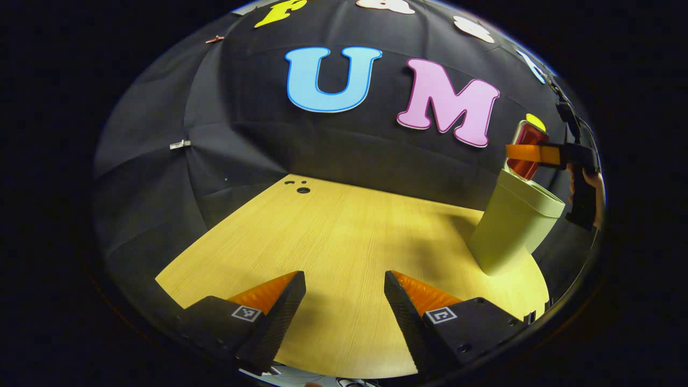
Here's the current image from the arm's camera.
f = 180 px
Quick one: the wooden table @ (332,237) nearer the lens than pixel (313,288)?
no
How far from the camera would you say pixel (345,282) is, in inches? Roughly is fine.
Roughly 12 in from the viewpoint.
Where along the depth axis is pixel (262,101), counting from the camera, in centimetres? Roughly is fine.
52 cm, roughly.
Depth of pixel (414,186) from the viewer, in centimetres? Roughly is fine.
That's 65 cm.
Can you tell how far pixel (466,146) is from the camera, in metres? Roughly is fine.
Approximately 0.49 m.
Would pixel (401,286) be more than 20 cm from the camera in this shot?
no
